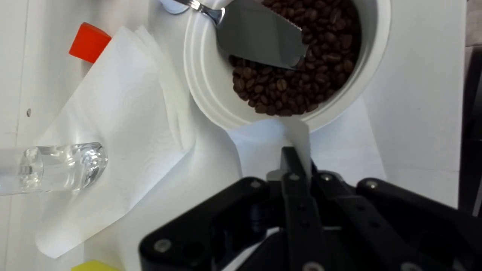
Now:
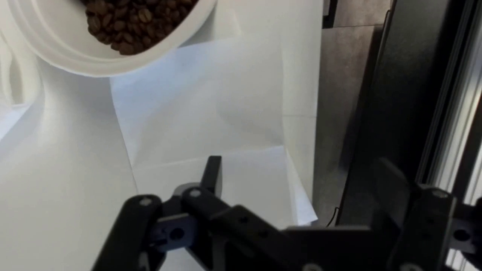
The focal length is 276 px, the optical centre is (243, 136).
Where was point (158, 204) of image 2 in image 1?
on the gripper
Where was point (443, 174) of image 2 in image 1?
out of view
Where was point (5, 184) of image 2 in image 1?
[158, 209]
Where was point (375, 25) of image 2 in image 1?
[475, 47]
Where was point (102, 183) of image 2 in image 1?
hidden
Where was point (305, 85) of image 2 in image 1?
[446, 141]
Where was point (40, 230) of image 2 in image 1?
hidden
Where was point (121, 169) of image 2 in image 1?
hidden
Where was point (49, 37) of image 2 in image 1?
[215, 99]
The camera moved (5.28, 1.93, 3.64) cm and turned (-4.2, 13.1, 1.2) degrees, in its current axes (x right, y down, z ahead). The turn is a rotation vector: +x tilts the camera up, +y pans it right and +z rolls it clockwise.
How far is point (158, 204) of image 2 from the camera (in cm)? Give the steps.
Same point in image 1: it moves with the camera, so can't triangulate
Depth ≈ 10.7 cm
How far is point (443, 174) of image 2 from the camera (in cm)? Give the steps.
Same point in image 1: out of view, so can't triangulate
Depth ≈ 21.3 cm
